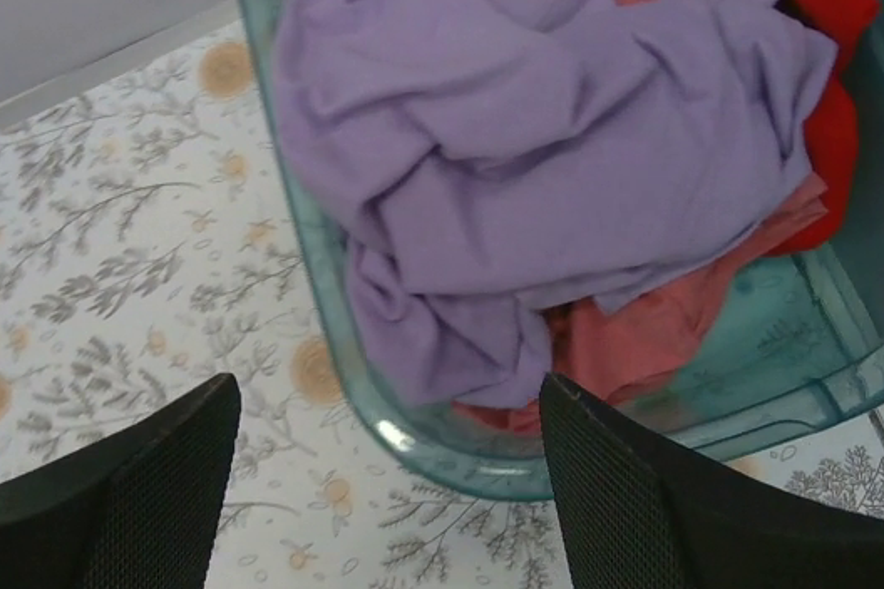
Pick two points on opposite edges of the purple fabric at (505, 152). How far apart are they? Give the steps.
Actual span ~ 20.6 cm
Endpoints: (283, 152), (804, 152)
Span in the image = 804 - 283 = 521 px
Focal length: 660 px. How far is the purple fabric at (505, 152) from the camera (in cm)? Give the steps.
Depth = focal length * actual span / span in the image = 660 * 20.6 / 521 = 26.1 cm
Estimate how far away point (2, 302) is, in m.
0.422
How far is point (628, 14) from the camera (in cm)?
25.0
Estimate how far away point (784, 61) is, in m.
0.250
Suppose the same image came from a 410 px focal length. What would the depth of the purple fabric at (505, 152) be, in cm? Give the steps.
Depth = focal length * actual span / span in the image = 410 * 20.6 / 521 = 16.2 cm
